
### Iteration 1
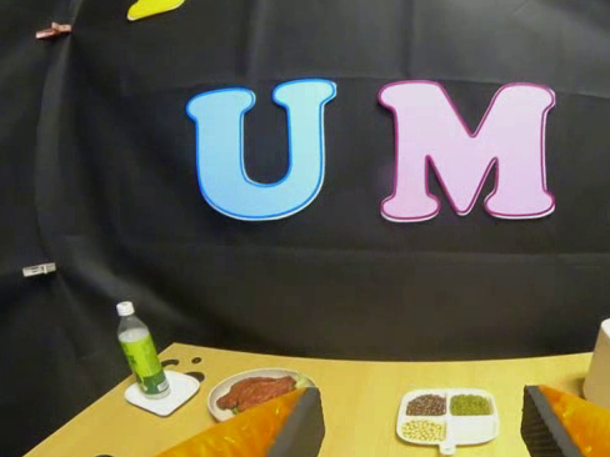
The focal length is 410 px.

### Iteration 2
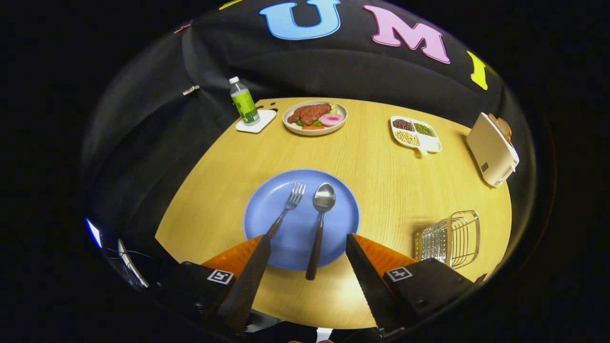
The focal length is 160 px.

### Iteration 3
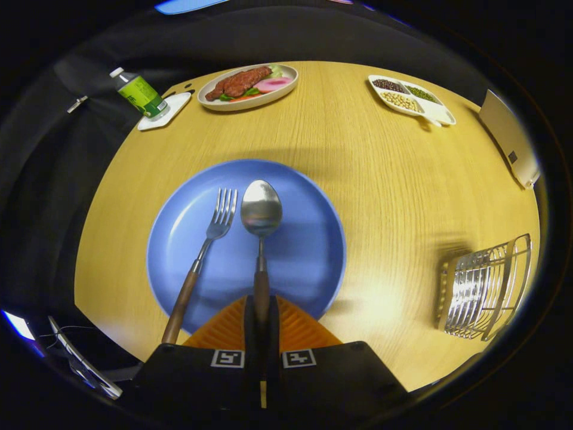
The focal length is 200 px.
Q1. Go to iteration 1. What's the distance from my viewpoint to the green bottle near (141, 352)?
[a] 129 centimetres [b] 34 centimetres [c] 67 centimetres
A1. c


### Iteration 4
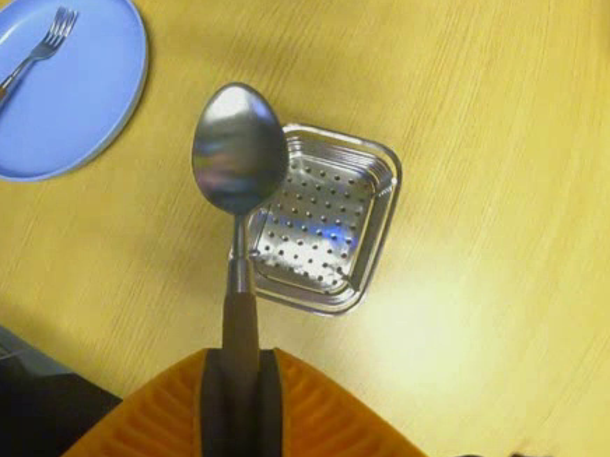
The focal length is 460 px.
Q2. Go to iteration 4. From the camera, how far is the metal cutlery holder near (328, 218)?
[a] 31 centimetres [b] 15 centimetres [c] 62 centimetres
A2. a

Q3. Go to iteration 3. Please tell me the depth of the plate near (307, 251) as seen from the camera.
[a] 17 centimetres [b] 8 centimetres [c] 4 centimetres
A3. a

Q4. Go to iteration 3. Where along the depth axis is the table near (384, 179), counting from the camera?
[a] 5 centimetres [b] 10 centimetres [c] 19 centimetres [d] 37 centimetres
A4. c

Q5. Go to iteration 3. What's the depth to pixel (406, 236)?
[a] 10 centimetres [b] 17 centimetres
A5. b

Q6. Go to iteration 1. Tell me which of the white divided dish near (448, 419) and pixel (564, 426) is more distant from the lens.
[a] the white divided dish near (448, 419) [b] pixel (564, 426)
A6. a

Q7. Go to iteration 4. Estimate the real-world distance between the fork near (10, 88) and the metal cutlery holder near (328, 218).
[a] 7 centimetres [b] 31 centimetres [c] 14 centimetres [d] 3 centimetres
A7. b

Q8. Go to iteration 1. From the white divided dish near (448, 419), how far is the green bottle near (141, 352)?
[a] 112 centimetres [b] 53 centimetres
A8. b

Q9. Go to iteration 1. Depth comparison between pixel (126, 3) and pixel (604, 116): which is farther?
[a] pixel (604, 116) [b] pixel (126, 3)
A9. b

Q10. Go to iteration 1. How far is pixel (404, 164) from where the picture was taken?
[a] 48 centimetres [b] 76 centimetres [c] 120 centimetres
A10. b

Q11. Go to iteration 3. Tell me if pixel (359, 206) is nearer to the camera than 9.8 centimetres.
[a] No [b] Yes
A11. a

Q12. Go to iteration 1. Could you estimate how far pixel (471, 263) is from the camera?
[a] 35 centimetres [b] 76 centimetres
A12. b

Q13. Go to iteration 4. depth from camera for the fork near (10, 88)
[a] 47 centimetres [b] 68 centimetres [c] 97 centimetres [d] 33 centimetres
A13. d

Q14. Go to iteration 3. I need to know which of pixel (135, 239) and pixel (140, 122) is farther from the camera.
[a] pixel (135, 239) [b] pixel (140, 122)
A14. b

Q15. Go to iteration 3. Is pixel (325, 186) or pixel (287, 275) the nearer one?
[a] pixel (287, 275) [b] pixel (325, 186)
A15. a

